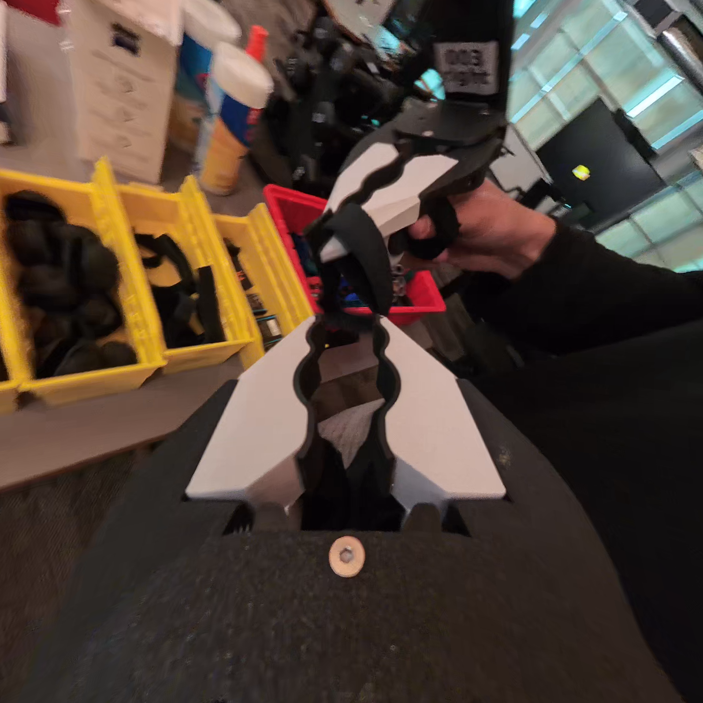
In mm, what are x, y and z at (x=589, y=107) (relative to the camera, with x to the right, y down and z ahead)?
(3610, -3710, 4477)

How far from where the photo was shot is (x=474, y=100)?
0.203 metres

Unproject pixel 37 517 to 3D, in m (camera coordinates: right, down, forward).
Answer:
(-0.824, 0.437, 0.774)

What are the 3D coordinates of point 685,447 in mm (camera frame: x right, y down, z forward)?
(200, 58, 176)

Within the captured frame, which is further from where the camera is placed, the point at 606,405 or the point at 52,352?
the point at 52,352

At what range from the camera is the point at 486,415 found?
0.082 meters

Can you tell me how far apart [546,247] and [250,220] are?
1.535 feet

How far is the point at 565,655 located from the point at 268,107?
3.024 feet

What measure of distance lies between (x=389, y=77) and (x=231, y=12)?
152.4 cm

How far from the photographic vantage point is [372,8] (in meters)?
4.280

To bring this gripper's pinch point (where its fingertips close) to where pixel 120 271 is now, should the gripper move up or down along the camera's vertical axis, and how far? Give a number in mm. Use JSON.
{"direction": "up", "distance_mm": 83}

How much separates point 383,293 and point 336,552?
0.446ft

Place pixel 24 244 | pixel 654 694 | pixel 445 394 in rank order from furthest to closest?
pixel 24 244
pixel 445 394
pixel 654 694

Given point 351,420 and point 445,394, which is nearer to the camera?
point 445,394

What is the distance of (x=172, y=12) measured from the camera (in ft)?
1.335

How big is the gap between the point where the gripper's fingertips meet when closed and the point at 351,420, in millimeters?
308

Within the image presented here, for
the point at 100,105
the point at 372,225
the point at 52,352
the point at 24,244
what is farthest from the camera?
the point at 100,105

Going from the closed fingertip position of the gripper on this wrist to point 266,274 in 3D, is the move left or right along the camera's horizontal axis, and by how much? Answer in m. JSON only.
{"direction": "left", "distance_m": 0.151}

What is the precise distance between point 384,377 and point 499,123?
0.196m

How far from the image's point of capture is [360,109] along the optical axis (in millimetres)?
620

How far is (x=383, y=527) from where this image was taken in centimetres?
27.1

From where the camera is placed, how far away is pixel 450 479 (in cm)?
6.6

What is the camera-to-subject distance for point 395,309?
2.022ft

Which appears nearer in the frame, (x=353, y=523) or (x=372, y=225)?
(x=372, y=225)

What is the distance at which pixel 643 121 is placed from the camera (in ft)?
15.847

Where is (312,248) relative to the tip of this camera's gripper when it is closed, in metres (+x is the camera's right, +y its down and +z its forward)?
(-0.022, -0.045, 0.017)

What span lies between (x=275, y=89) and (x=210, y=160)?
0.304 m
